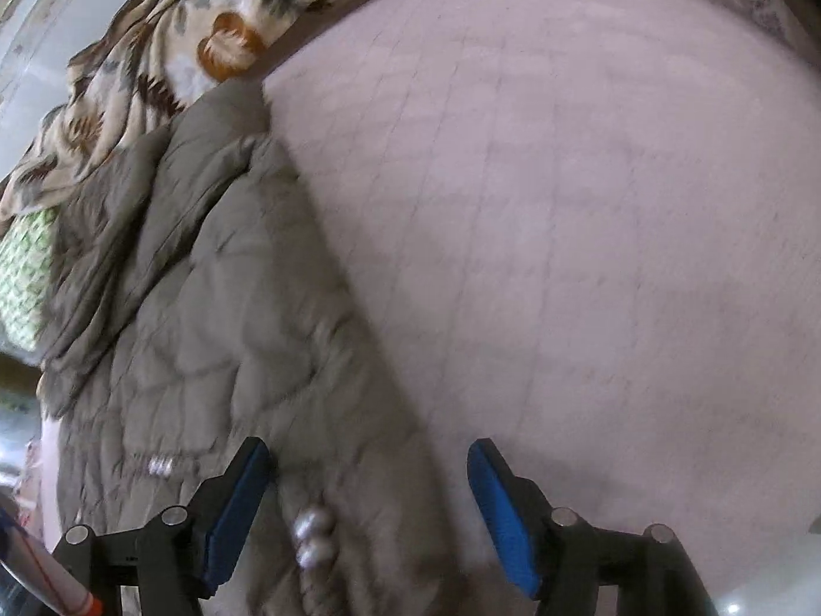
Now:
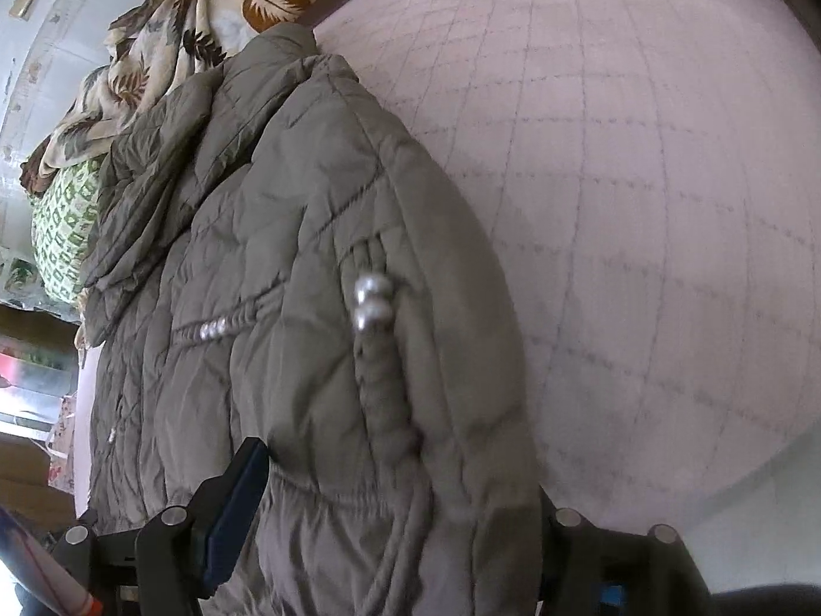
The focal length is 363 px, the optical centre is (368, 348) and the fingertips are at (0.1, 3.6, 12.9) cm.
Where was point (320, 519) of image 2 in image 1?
out of view
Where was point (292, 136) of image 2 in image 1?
[221, 273]
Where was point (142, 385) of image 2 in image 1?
[102, 485]
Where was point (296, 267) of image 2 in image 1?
[232, 442]
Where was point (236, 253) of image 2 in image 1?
[176, 392]
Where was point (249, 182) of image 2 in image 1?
[185, 303]
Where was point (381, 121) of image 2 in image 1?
[315, 286]
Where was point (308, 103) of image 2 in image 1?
[238, 223]
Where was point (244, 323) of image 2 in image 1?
[188, 474]
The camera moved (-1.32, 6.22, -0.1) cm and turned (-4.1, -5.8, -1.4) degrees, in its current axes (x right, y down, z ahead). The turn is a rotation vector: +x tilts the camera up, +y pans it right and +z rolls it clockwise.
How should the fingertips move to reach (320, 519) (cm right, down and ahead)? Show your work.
In image 1: out of view, so can't triangulate
Depth by eye ~ 10.4 cm
Right of the camera ~ -1.5 cm
Down from the camera ~ 5.3 cm
From the fingertips = (right, down, depth) - fingertips = (-1.5, 5.3, 10.4) - (0.1, 3.6, 12.9) = (-1.6, 1.7, -2.5) cm
Is that point where the fingertips would close? maybe
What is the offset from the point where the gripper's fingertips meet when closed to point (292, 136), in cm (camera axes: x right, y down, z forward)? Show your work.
In image 1: (221, 273)
Lens distortion: too large to triangulate
Depth by eye ~ 16.7 cm
Right of the camera ~ -4.1 cm
Down from the camera ~ -11.3 cm
From the fingertips = (right, down, depth) - fingertips = (-4.1, -11.3, 16.7) - (0.1, 3.6, 12.9) = (-4.2, -14.9, 3.8) cm
Is that point where the fingertips would close? no
